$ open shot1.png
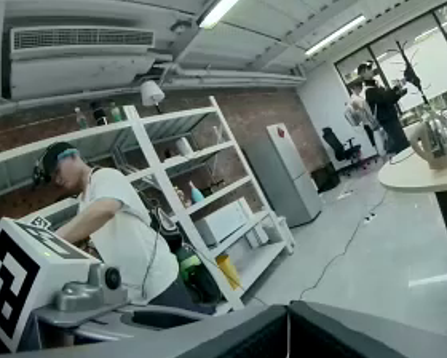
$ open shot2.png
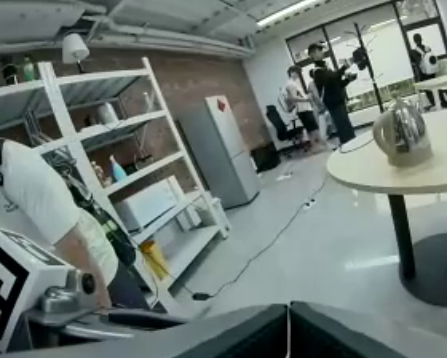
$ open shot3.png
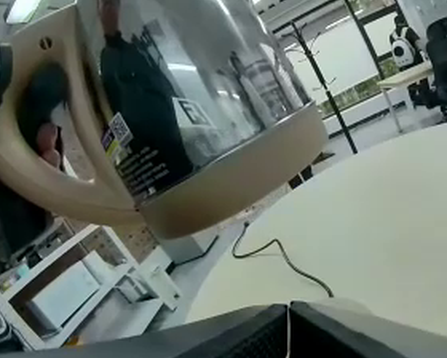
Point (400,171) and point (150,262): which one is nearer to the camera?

Point (400,171).

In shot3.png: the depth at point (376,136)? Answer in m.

3.22 meters.

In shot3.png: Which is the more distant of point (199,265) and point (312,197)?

Point (199,265).

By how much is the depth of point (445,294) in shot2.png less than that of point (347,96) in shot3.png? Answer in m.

3.79 meters.

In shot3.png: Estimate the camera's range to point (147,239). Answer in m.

3.13 meters.

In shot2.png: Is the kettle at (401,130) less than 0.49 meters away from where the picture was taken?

No.

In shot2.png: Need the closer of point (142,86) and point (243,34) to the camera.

Point (142,86).

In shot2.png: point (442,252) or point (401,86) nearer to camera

Point (442,252).

